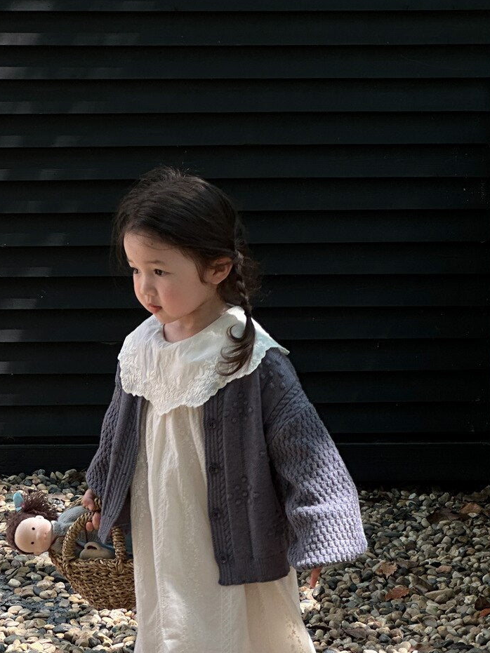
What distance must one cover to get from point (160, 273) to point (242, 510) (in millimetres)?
521

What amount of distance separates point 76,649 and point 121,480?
114cm

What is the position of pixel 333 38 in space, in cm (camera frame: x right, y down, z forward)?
(35, -113, 434)

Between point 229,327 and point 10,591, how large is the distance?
1828 millimetres

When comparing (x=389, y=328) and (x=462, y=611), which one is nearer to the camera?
(x=462, y=611)

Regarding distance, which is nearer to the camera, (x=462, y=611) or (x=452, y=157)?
(x=462, y=611)

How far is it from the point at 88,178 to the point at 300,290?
3.19ft

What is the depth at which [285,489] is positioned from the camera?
2.33 meters

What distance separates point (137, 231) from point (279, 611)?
878mm

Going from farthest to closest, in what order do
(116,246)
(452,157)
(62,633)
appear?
1. (452,157)
2. (62,633)
3. (116,246)

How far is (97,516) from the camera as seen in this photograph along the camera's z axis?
2534mm

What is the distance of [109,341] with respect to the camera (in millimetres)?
4599

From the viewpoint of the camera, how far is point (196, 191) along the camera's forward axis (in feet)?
7.67

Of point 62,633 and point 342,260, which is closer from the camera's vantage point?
point 62,633

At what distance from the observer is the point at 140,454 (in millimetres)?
2445

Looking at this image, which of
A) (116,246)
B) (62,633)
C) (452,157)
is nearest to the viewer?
(116,246)

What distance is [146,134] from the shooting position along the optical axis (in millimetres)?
4465

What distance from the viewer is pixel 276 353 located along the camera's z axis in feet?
7.72

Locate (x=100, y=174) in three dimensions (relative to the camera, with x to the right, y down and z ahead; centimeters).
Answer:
(-58, -61, 449)

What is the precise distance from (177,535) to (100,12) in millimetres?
2681

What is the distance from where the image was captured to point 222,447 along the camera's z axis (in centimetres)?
229

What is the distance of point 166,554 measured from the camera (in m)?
2.34

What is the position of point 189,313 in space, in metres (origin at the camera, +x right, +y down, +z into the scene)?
(-0.12, -0.03, 2.36)
